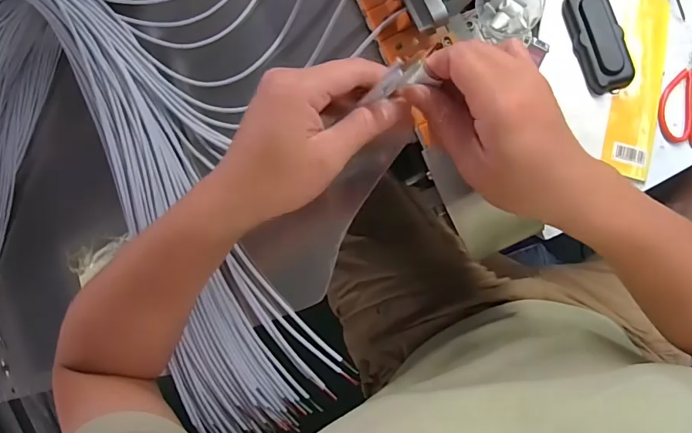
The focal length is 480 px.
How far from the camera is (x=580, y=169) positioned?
0.241 meters

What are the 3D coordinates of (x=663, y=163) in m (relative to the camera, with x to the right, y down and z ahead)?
(0.319, -0.044, 0.403)

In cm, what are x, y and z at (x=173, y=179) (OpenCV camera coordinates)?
(-14.9, -2.8, 39.2)

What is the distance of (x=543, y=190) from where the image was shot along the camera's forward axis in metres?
0.242

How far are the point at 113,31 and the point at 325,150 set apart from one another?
0.822ft

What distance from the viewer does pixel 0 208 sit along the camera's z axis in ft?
1.455

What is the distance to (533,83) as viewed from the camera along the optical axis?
24.3 centimetres

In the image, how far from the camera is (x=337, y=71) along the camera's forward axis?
259 millimetres

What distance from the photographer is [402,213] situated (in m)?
0.580

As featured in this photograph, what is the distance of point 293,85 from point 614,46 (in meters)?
0.329

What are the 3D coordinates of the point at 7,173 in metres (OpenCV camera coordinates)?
(-0.385, -0.031, 0.436)

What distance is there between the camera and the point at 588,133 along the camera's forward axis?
1.385 feet

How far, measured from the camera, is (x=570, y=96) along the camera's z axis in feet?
1.409

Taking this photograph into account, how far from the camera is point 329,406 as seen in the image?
1.262ft

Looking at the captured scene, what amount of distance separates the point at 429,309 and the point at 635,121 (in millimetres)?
300
